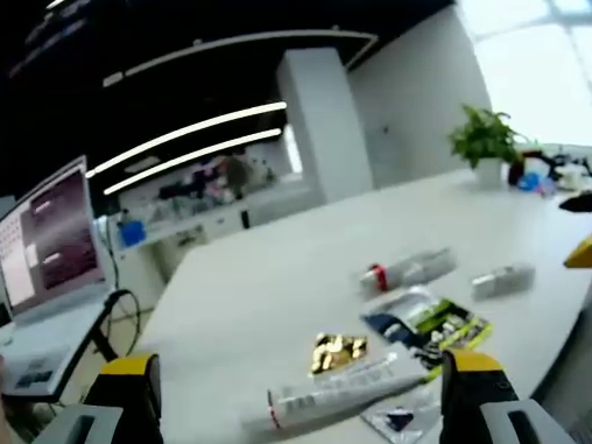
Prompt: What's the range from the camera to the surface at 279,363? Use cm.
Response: 27 cm

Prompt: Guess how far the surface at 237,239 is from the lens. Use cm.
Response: 105 cm

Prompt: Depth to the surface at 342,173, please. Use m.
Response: 2.87 m

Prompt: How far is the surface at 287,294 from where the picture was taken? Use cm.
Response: 45 cm

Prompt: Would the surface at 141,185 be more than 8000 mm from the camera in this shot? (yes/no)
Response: no

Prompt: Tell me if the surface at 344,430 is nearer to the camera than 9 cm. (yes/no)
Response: no

